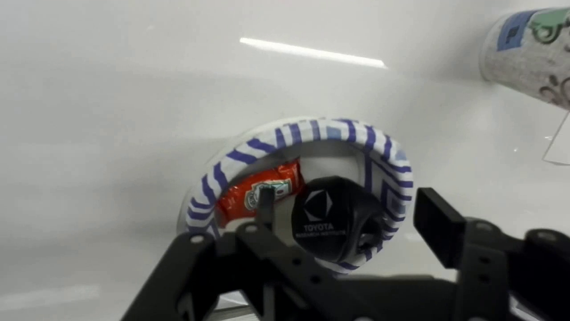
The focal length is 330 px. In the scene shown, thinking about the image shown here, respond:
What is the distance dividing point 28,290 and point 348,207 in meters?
0.24

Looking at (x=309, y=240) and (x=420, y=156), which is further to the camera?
(x=420, y=156)

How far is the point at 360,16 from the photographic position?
23.8cm

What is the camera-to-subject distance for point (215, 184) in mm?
177

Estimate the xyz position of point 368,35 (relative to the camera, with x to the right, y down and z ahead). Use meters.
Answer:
(0.062, -0.095, 0.246)

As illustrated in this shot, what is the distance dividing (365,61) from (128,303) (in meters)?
0.28

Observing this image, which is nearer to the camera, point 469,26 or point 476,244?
point 476,244

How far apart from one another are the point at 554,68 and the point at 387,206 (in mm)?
156

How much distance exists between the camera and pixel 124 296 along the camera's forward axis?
0.27m

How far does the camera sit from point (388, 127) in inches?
11.42

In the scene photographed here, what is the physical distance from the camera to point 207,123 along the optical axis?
232mm

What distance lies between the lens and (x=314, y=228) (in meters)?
0.23

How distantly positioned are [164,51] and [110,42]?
0.098ft

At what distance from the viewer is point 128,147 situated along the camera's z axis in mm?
221

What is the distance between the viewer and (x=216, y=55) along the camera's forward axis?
0.21 metres

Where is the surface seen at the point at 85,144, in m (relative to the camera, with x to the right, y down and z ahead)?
(-0.130, -0.011, 0.211)

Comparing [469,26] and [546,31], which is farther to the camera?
[469,26]

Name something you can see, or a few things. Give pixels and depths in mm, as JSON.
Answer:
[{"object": "black Toyota-printed plush", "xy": [327, 216], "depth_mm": 221}, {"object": "striped paper bowl", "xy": [307, 131], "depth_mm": 173}]
